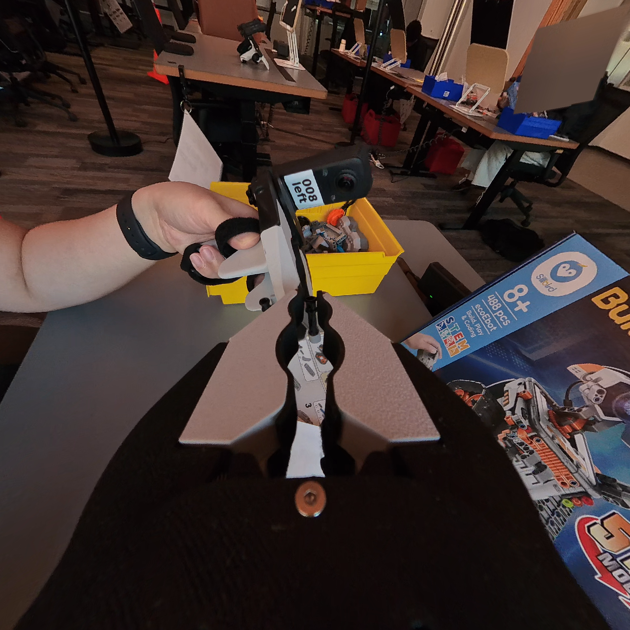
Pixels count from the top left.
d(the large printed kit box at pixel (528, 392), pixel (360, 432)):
0.250 m
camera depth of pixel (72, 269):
0.301 m
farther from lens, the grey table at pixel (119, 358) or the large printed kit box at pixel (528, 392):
the grey table
